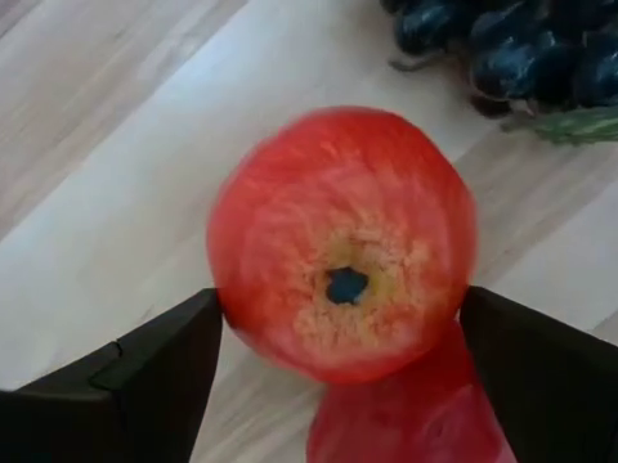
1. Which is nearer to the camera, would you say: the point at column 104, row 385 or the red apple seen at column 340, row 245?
The point at column 104, row 385 is nearer.
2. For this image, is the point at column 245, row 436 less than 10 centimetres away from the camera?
No.
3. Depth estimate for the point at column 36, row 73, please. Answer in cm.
Around 13.5 centimetres.
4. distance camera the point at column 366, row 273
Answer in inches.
That's 3.6 inches.
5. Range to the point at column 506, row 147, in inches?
Somewhere near 5.9 inches.
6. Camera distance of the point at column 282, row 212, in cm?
The depth is 8.9 centimetres.
